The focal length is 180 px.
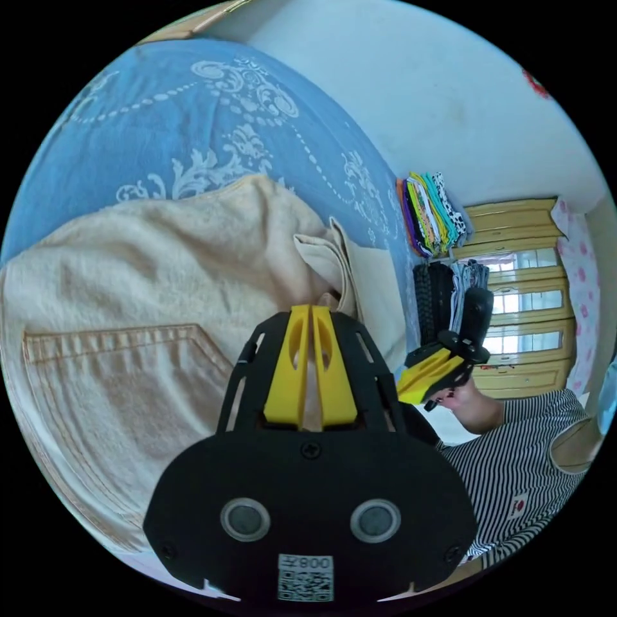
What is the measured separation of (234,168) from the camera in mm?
207

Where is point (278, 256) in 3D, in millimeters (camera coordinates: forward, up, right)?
(245, 81, -45)

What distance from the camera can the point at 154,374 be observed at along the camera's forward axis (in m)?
0.116

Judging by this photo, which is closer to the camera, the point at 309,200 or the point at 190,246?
the point at 190,246

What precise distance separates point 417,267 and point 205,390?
49.06 inches

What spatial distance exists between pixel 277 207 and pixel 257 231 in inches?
2.14

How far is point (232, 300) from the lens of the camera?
0.177 metres

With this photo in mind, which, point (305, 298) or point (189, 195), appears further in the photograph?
point (305, 298)

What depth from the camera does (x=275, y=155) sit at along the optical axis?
0.265m

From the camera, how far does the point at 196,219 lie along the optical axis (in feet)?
0.470

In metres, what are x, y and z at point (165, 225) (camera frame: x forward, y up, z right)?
(0.120, 0.080, -0.131)

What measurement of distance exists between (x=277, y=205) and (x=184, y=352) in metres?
0.219

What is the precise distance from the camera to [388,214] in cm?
77.8

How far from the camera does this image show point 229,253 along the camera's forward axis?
184 millimetres

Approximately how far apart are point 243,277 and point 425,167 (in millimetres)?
1777

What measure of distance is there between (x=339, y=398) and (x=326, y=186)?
470 mm

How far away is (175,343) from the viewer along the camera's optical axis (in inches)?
5.36

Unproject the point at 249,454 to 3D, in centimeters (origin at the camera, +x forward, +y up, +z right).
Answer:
(4.5, -4.4, -1.9)

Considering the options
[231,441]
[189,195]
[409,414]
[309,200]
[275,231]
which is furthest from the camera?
[409,414]

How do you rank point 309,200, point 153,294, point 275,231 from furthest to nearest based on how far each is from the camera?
point 309,200
point 275,231
point 153,294

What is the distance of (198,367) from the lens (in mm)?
152

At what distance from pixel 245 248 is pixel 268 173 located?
6.84 inches

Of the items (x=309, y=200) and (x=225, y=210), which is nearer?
(x=225, y=210)
